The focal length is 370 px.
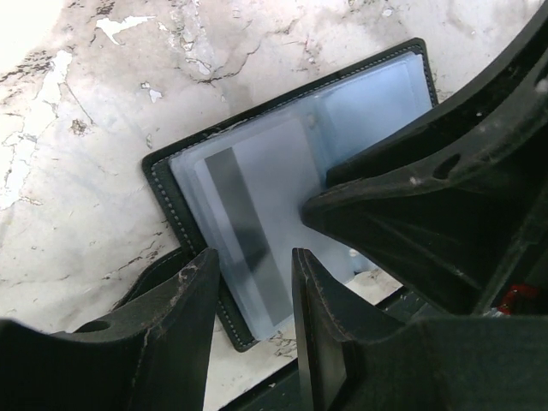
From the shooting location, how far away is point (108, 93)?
140 mm

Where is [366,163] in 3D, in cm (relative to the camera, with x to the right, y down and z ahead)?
(3.9, -1.8, 15.9)

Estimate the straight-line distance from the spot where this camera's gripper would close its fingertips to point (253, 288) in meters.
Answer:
0.028

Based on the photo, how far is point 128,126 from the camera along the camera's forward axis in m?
0.144

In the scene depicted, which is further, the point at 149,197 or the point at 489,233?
the point at 149,197

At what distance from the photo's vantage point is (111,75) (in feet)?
0.457

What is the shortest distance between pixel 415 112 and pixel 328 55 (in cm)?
5.7

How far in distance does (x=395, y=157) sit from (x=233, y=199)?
69mm

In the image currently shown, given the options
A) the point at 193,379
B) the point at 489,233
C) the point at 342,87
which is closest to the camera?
the point at 193,379

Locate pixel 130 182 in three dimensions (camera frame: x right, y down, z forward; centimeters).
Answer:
(-5.7, -0.9, 14.8)

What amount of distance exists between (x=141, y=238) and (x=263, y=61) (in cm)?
9.3

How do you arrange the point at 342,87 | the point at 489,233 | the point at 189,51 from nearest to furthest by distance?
1. the point at 489,233
2. the point at 189,51
3. the point at 342,87

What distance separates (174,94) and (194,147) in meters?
0.023

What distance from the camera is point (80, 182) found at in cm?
14.0

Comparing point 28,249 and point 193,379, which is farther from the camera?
point 28,249

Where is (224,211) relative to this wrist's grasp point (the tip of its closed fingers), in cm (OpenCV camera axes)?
(-1.4, -1.8, 1.0)

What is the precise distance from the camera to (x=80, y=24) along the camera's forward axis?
0.435 ft

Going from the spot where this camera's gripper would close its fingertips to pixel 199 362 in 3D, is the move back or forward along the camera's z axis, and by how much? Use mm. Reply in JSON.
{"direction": "back", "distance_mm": 49}

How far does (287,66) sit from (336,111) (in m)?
0.031

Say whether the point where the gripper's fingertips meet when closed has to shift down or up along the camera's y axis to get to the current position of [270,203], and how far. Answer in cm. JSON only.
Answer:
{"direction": "up", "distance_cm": 2.1}

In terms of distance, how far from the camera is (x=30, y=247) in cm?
13.6

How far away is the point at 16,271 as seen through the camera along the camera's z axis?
136 millimetres

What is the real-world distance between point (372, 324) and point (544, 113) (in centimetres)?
5.6

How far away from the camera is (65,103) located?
0.134 metres

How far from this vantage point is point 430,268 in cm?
14.3

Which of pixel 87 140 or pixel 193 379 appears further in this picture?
pixel 87 140

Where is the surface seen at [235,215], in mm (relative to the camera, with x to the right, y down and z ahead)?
(-17, 4, 161)
